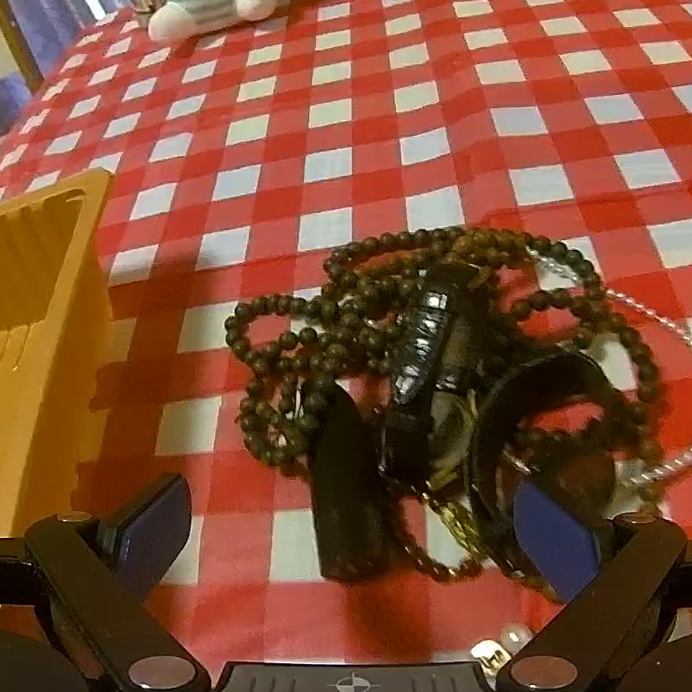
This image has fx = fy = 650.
Tell me the x, y and z of the black tube as seen from the camera, in cm, with x right, y down, z forward.
(-0.1, 5.8, 21.2)
